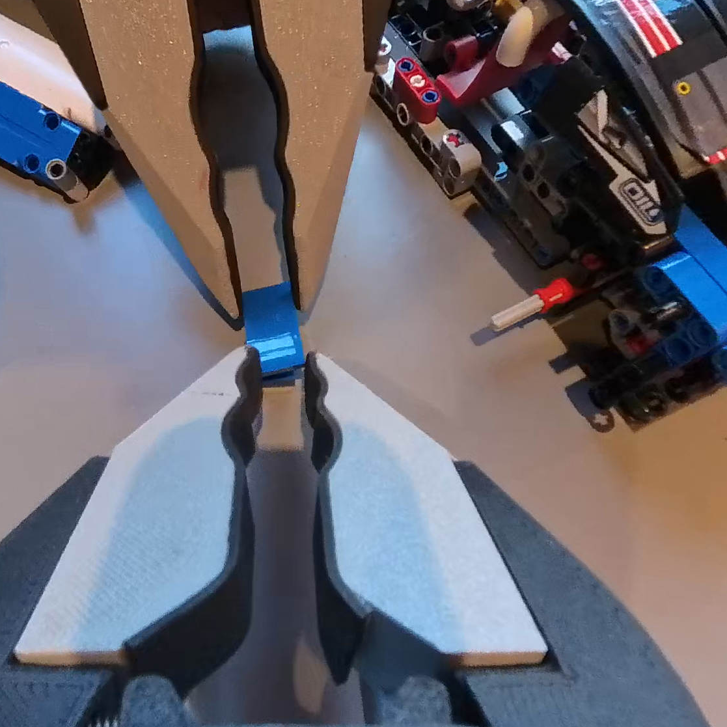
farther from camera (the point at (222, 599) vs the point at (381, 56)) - the point at (381, 56)
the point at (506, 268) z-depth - 19cm
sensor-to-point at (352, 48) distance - 13cm
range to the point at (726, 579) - 15cm
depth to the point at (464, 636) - 7cm
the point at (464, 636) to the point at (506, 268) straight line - 14cm
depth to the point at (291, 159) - 14cm
